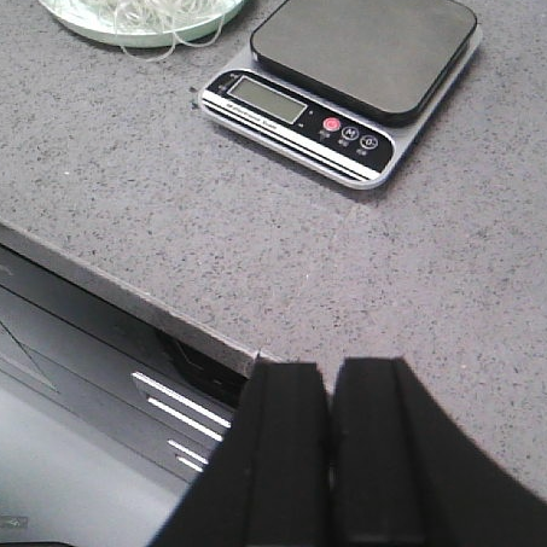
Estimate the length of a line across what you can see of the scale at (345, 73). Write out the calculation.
True size ≈ 14.2 cm
Edges: (270, 16), (426, 121)
Apparent size = √((426 − 270)² + (121 − 16)²) = 188 px
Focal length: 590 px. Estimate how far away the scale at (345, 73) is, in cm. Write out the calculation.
Depth = focal length × true size ÷ apparent size = 590 × 14.2 ÷ 188 = 44.6 cm
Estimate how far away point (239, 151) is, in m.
0.42
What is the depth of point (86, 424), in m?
1.14
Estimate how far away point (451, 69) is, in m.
0.45
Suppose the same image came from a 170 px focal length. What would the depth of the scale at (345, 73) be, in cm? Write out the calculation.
Depth = focal length × true size ÷ apparent size = 170 × 14.2 ÷ 188 = 12.8 cm
